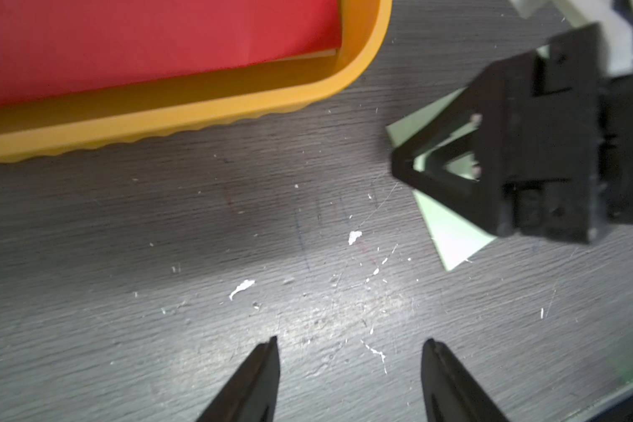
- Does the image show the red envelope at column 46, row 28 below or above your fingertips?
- Above
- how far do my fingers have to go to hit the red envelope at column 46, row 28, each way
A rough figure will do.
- Left by 146 millimeters, up by 97 millimeters, forward by 97 millimeters
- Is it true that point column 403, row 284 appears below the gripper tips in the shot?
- No
